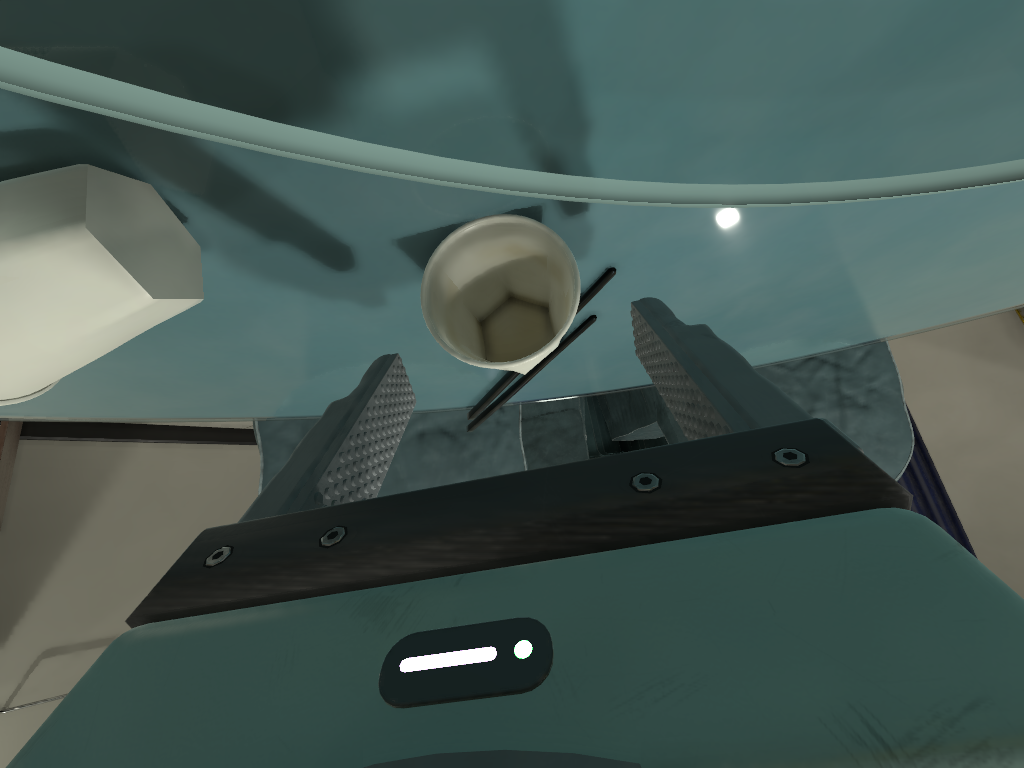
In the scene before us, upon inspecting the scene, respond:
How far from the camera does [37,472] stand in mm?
2117

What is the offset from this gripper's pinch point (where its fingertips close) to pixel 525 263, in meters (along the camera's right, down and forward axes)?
(0.004, -0.048, 0.038)

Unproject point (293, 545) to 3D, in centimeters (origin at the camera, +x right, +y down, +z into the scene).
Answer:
(-3.6, 2.6, 7.3)

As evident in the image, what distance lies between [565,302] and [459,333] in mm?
54

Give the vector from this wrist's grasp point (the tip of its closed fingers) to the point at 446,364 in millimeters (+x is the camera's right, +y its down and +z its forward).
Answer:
(-52, -3, 156)

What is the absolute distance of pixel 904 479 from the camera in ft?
11.12

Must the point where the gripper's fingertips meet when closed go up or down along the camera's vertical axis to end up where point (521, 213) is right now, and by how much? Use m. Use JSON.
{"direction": "up", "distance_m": 0.062}

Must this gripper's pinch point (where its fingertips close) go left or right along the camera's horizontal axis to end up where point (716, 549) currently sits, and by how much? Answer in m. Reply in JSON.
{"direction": "right", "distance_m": 0.022}

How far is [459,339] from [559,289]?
0.179 feet

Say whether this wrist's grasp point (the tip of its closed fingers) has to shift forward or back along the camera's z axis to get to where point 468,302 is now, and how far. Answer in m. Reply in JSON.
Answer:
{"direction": "forward", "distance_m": 0.050}

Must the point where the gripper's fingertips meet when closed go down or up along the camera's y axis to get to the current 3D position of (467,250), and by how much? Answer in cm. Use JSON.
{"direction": "up", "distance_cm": 4.9}

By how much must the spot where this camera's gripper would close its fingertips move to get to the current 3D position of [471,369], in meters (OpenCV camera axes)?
(-0.035, 0.001, 0.174)

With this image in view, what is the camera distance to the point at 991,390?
195.7 cm

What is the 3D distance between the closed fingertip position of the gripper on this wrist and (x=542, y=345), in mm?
68

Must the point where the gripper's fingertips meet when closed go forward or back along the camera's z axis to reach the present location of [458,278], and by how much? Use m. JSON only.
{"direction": "forward", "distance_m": 0.031}

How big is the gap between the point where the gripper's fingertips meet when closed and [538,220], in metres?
0.06

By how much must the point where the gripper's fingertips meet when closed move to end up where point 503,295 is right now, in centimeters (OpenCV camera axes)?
(-0.7, -3.8, 6.7)

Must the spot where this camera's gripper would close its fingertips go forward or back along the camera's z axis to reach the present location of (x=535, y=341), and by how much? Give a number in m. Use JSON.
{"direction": "forward", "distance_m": 0.066}

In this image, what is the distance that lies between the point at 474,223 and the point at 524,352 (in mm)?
81

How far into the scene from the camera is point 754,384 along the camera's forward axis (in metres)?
0.10
